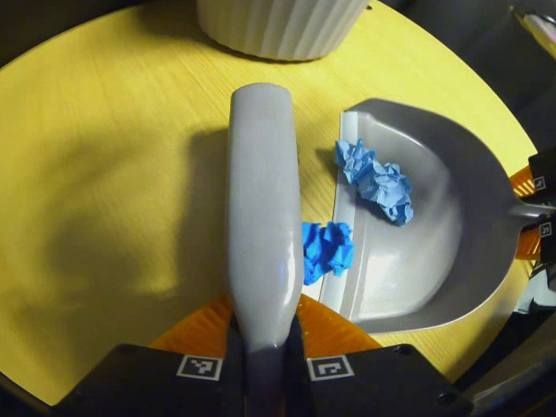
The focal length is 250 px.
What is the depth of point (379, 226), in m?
0.180
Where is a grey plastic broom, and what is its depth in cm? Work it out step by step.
Location: (261, 208)
Edges: (227, 271), (302, 271)
Size in the image = 302 - 227 = 75 px
True size ≈ 3.1 cm
Depth = focal length × true size / size in the image = 250 × 3.1 / 75 = 10.3 cm
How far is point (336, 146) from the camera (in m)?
0.186
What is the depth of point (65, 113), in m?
0.163
